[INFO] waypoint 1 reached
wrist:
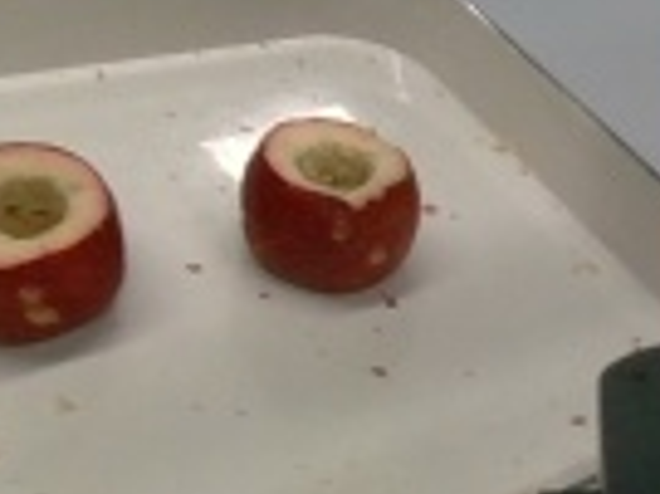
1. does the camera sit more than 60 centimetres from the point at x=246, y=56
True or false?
False
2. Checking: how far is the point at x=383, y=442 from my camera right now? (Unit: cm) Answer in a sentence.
The point at x=383, y=442 sits about 17.0 centimetres away.
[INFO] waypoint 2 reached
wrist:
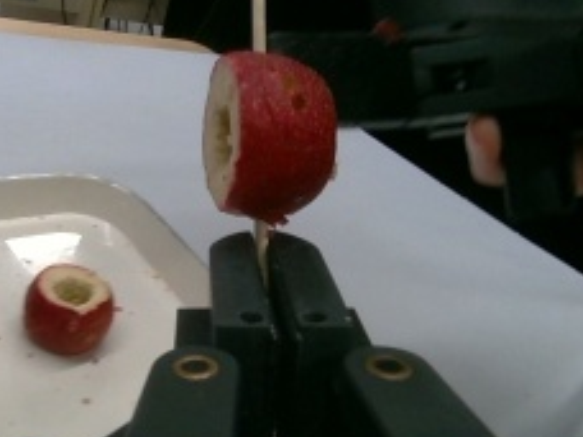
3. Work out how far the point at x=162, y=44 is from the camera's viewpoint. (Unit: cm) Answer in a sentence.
It's 60.9 centimetres away.
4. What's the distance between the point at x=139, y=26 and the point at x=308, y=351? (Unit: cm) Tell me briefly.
Around 173.1 centimetres, point to point.
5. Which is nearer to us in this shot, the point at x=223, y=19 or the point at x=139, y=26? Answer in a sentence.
It's the point at x=223, y=19.
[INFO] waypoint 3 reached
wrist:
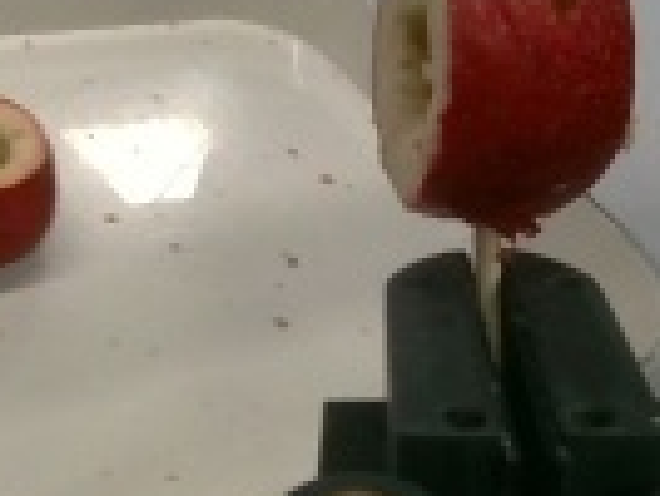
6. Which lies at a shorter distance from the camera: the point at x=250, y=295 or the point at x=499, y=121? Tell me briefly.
The point at x=499, y=121, it seems.
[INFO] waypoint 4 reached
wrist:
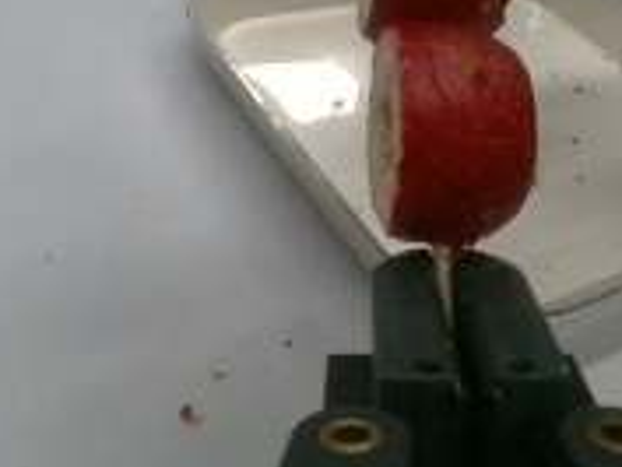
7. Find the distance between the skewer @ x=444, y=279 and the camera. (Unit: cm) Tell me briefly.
9.5 centimetres from the camera.
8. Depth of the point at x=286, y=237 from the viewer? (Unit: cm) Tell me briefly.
Looks like 17.9 centimetres.
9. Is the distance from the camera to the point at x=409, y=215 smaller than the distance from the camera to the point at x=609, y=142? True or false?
True
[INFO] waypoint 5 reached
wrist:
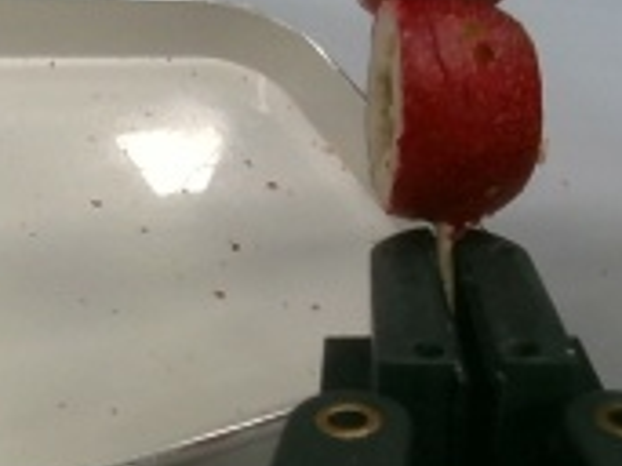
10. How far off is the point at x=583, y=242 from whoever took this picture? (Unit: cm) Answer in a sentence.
It's roughly 25.3 centimetres from the lens.
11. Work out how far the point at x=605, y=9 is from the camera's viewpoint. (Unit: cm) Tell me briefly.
Depth: 44.8 centimetres.
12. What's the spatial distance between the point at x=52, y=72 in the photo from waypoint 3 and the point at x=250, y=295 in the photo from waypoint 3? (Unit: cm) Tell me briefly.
Approximately 7.6 centimetres.
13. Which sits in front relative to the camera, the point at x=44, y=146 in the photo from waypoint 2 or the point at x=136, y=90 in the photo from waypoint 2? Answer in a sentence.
The point at x=44, y=146 in the photo from waypoint 2 is nearer.
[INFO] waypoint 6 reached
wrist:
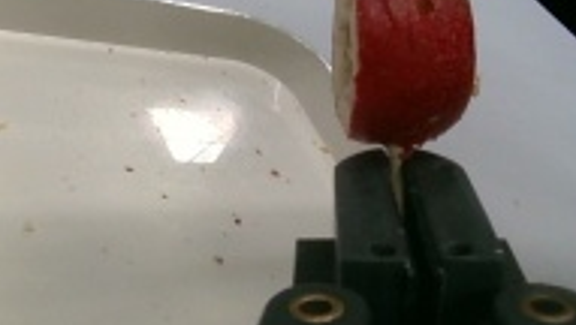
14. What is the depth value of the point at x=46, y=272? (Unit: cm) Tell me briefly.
Roughly 15.4 centimetres from the viewpoint.
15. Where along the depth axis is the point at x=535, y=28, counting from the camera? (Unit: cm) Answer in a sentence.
The camera is 48.6 centimetres from the point at x=535, y=28.
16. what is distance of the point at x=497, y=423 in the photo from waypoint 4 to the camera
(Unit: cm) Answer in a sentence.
That's 7.2 centimetres.
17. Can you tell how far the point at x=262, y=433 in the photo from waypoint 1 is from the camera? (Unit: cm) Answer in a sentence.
The depth is 16.9 centimetres.
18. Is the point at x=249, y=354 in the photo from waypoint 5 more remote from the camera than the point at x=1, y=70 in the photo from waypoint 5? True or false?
False
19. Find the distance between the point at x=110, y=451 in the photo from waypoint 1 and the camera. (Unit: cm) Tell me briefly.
Close to 16.4 centimetres.
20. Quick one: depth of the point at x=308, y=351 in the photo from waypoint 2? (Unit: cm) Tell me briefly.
Roughly 7.4 centimetres.
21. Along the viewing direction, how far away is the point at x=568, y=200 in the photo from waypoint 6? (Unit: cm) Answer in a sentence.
It's 29.6 centimetres away.
